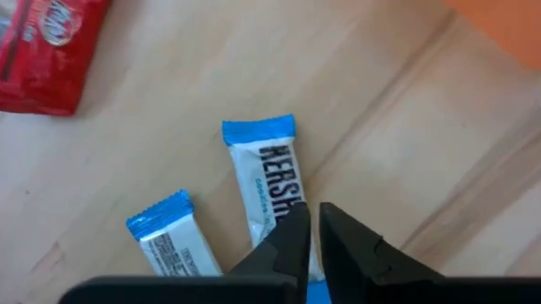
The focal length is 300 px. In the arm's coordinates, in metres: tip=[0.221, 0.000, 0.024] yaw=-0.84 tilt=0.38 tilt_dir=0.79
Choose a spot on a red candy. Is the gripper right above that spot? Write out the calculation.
Red candy: pixel (46, 47)
Where the gripper would land: (310, 204)
Offset right in the image: about -0.123 m
Offset up in the image: about 0.074 m
Image right, in the arm's axes = (cos(yaw), sin(yaw)) = (cos(-0.84), sin(-0.84)) = (0.667, -0.745)
Image up, in the arm's axes = (-sin(yaw), cos(yaw)) = (0.745, 0.667)
Move = offset right * image right + offset up * image up = -0.123 * (0.667, -0.745) + 0.074 * (0.745, 0.667) = (-0.027, 0.141) m
New position = tip + move = (0.221, 0.000) + (-0.027, 0.141) = (0.194, 0.141) m
Distance to move = sqrt((-0.027)^2 + 0.141^2) = 0.144 m
Lined up (within 0.02 m)? 0.144 >= 0.02, so no
